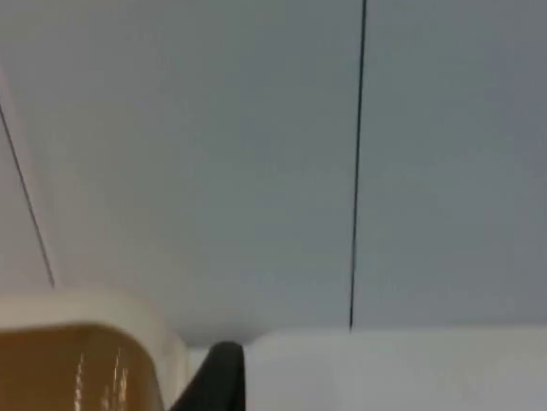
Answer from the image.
Q1. Estimate how far from the lens the spot at column 345, row 252 is.
A1. Approximately 75.4 centimetres.

Q2. Which one is closer to the lens, the spot at column 213, row 298 or the spot at column 376, row 98, in this image?
A2. The spot at column 376, row 98.

Q3. Check: the spot at column 26, row 260 nearer than 200 centimetres to camera? Yes or no?
A3. Yes.

Q4. Check whether the distance from the camera to the spot at column 209, row 15 exceeds 80 centimetres. Yes or no?
A4. No.

Q5. distance camera the spot at column 230, row 230
A5. Approximately 73.7 centimetres.

Q6. What's the distance to the spot at column 333, row 382 from the camera position?
A6. Approximately 73.0 centimetres.

Q7. How far do you reckon the spot at column 209, row 15 is from the spot at column 333, row 382?
A7. Approximately 46.0 centimetres.

